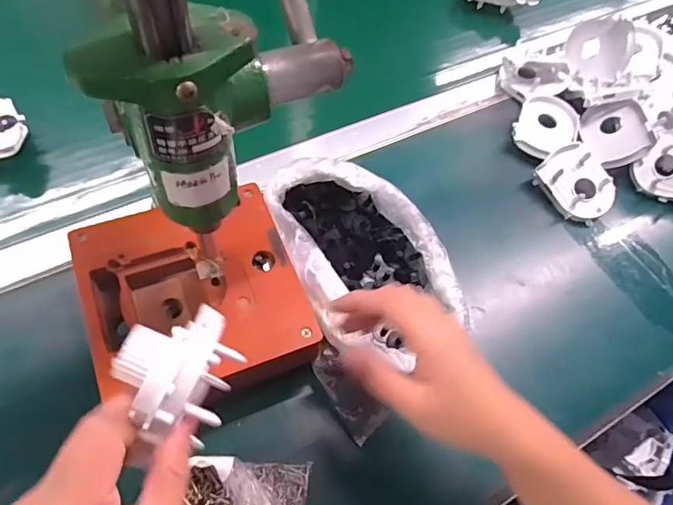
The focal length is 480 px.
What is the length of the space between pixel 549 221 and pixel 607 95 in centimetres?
16.3

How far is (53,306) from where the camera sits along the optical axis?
41.3 cm

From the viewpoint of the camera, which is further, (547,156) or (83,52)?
(547,156)

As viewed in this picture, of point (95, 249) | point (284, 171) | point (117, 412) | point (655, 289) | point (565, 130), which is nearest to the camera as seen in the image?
point (117, 412)

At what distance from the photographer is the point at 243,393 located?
1.218ft

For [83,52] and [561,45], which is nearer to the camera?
[83,52]

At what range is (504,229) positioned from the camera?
0.51m

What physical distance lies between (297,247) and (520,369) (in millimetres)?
231

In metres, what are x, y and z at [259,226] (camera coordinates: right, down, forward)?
(-0.062, -0.020, 0.390)

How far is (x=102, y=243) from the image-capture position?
0.37 meters

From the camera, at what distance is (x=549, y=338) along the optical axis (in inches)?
17.84

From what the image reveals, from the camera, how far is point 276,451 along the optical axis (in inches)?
14.50

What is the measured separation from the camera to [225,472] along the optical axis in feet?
1.01

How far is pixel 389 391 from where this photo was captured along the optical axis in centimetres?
28.1

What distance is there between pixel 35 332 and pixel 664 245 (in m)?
0.61

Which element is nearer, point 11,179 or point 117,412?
point 117,412

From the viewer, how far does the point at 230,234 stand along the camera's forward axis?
38.3 centimetres

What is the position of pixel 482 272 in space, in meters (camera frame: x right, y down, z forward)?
(0.147, 0.020, 0.486)

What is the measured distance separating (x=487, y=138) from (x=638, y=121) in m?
0.16

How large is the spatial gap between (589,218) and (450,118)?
0.19 meters

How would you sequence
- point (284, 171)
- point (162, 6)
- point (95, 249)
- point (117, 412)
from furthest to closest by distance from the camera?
1. point (284, 171)
2. point (95, 249)
3. point (117, 412)
4. point (162, 6)

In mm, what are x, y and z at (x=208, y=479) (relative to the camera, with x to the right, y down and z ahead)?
(-86, 154, 320)

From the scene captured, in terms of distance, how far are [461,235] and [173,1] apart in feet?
1.27
